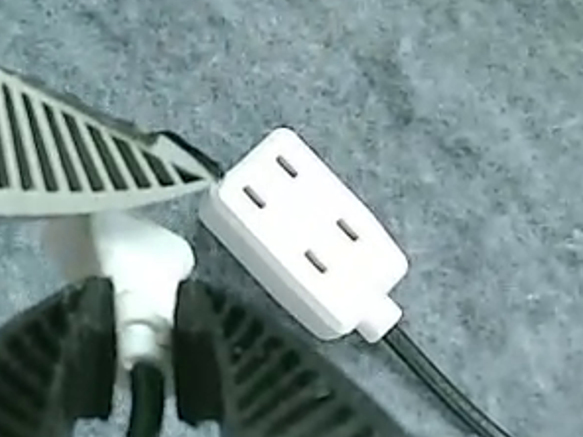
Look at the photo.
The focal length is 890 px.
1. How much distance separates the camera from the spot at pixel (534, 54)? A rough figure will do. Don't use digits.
Thirty centimetres.
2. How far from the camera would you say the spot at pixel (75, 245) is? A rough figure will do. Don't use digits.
Sixteen centimetres.
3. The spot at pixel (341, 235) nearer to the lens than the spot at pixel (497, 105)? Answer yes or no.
Yes.
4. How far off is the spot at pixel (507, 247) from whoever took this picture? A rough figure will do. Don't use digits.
Twenty-seven centimetres.
